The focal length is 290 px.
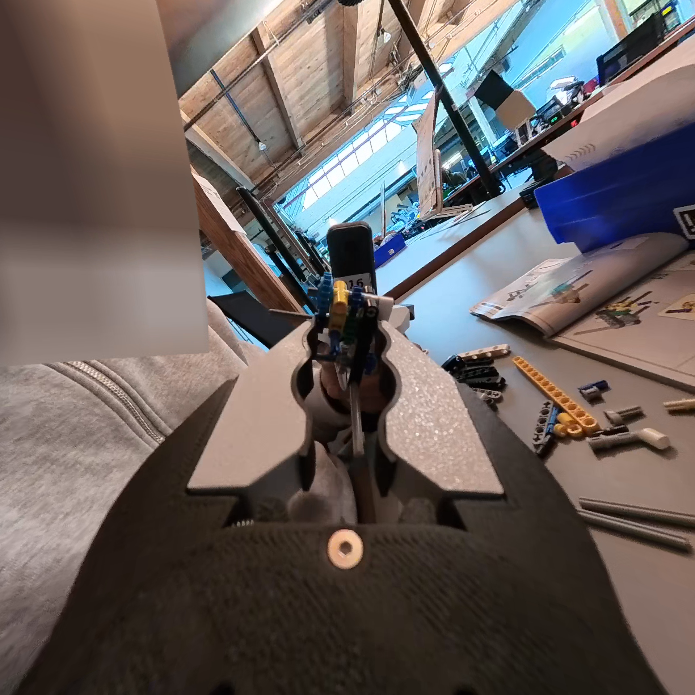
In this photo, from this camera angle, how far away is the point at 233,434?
0.075 m

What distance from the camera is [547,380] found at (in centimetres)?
21.6

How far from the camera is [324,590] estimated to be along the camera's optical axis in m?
0.045

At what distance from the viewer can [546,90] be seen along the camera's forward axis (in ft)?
14.827

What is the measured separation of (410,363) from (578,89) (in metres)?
3.101

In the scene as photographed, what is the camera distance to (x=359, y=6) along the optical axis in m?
3.610

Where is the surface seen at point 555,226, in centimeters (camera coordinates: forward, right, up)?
(34.7, 24.7, 14.4)

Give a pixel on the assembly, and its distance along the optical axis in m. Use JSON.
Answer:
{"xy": [342, 316], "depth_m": 0.142}

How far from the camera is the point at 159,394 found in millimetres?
239

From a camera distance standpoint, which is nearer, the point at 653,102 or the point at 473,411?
the point at 473,411

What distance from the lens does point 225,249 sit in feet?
6.507

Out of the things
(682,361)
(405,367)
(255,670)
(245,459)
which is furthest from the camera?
(682,361)

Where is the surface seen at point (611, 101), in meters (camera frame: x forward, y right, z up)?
(0.250, 0.227, 0.212)

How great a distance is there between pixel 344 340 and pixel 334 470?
144 millimetres

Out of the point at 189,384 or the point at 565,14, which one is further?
the point at 565,14

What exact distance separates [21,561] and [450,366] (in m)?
0.327

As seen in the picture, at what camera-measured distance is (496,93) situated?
233.8 cm

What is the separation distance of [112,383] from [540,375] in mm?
317
